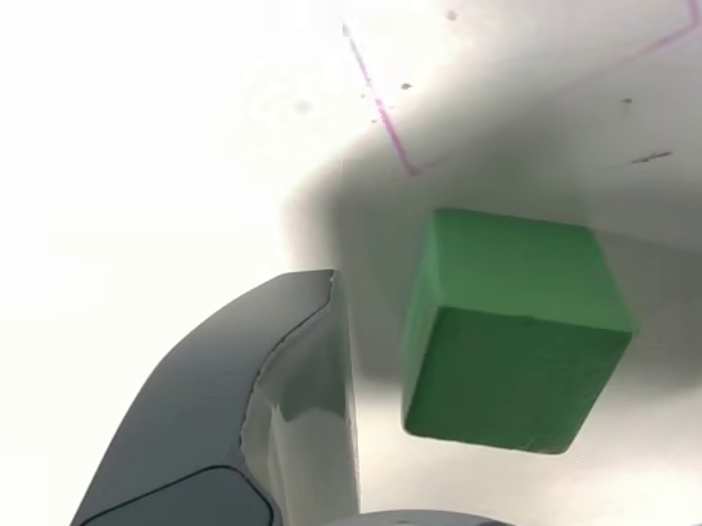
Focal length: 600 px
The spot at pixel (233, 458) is 0.09 meters above the table.
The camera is 0.13 meters above the table.
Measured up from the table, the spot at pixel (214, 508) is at 0.09 meters.
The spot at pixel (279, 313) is 0.05 meters above the table.
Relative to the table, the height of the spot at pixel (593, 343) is 0.04 meters.
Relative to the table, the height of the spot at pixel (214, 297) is 0.00 meters.
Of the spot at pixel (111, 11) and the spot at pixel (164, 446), the spot at pixel (164, 446) is higher.
